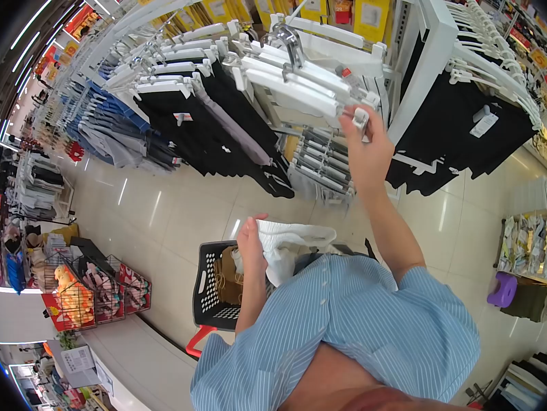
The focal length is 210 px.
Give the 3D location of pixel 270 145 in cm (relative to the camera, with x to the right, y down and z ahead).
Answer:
(-1.3, -23.8, 81.2)

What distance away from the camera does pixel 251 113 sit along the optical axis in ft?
2.044

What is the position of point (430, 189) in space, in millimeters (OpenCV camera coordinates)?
(720, -76, 770)

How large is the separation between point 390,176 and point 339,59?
2.182 ft

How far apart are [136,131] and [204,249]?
0.815 meters

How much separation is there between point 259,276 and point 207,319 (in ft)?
2.529

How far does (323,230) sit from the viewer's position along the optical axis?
0.581m

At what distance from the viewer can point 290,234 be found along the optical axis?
497mm

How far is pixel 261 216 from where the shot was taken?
457 mm

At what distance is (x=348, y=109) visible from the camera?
28.7 centimetres

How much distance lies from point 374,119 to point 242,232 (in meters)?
0.330

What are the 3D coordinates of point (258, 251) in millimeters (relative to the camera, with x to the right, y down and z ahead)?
(-32, 96, 431)

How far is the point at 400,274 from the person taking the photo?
1.183ft

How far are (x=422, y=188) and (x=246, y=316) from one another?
90.6cm

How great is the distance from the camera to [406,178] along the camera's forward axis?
0.786 m

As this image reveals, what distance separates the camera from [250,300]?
1.424ft

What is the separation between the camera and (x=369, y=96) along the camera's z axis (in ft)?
0.941
